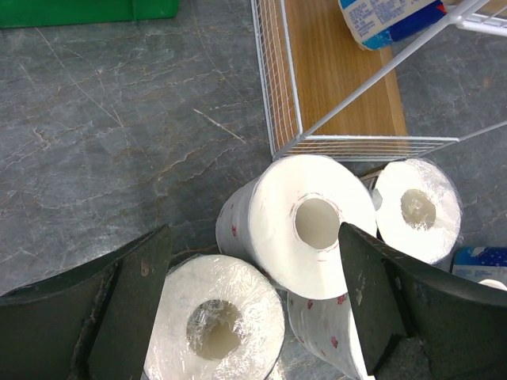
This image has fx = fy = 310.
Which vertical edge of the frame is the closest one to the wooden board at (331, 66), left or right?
Right
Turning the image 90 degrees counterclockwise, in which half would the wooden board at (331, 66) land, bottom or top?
Top
